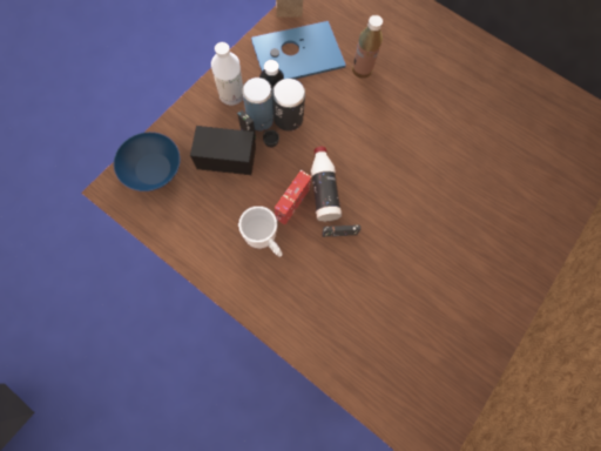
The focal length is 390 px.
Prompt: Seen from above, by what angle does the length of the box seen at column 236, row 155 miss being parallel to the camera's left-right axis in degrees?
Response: 6 deg

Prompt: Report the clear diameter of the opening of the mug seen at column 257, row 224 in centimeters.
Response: 7.3 cm

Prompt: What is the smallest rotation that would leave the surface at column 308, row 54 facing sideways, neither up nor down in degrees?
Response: 90 deg

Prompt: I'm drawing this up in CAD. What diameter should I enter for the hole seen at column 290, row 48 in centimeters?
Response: 4.9 cm

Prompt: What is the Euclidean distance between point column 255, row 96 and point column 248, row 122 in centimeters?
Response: 5.8 cm

